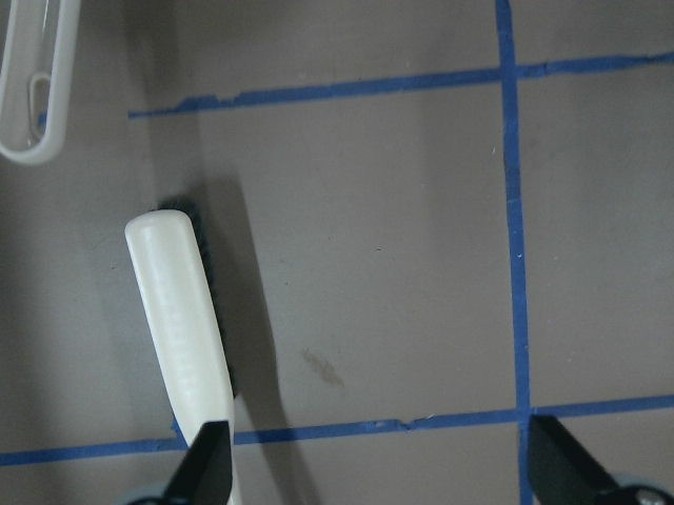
Where along the depth axis is the point at (248,66), counting from the camera? -> 31.4 centimetres
Report the depth value at the point at (432,477). -> 35.0 centimetres
How far does the camera sit from the point at (74,178)? -> 32.6 centimetres
